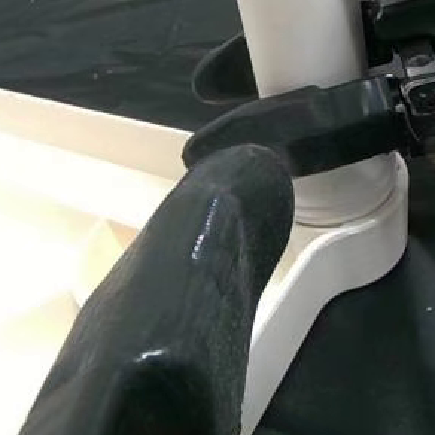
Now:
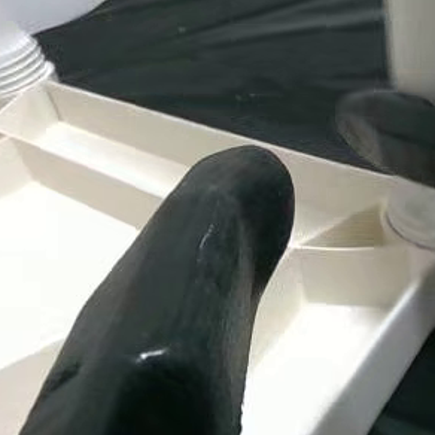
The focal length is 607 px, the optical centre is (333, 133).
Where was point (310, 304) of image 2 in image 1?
hidden
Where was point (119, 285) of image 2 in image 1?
on the gripper
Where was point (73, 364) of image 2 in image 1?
on the gripper
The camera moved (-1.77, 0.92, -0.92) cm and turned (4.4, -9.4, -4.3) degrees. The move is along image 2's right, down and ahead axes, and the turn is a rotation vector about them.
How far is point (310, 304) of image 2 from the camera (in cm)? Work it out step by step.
Match in image 1: hidden, so can't triangulate
Depth by eye ≈ 25.5 cm
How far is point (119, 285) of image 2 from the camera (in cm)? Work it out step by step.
Match in image 1: it moves with the camera, so can't triangulate
Depth by eye ≈ 6.3 cm
